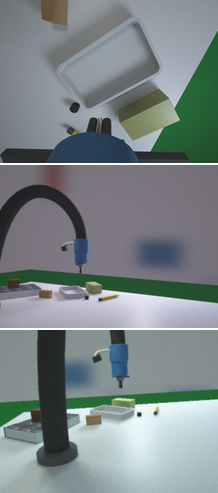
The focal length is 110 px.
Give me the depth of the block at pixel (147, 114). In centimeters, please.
20
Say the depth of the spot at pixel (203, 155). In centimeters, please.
109
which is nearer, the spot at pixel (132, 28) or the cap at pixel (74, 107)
spot at pixel (132, 28)
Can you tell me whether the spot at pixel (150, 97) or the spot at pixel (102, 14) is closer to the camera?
spot at pixel (102, 14)
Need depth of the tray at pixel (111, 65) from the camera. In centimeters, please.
21
